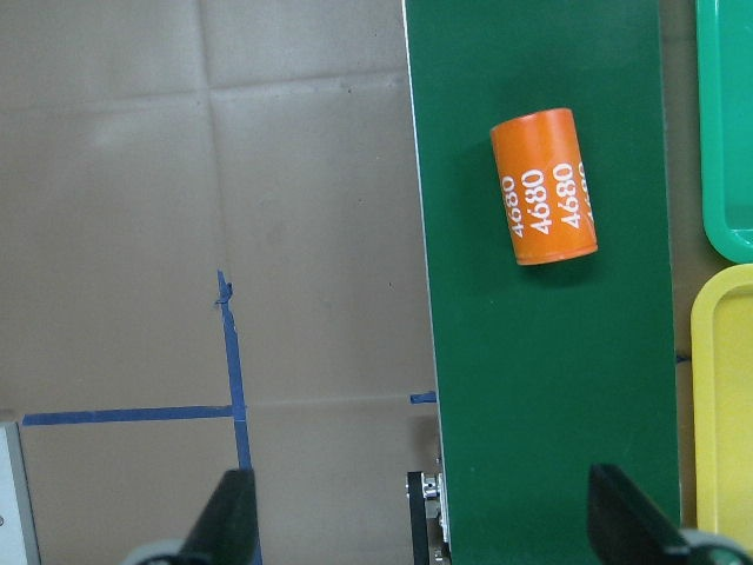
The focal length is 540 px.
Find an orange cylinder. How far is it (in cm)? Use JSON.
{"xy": [537, 152], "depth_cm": 30.1}
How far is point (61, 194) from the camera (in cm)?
43.1
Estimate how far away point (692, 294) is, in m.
0.40
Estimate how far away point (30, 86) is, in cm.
42.3
